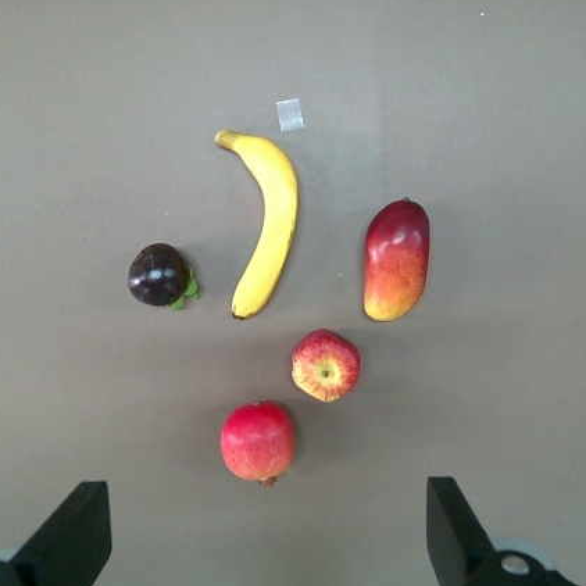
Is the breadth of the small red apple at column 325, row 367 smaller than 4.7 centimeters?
no
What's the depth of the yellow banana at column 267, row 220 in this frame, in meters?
~0.534 meters
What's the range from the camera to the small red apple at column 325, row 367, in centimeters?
~52.3 centimeters
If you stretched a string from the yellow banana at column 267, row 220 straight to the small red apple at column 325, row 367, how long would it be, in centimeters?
~15.5 centimeters
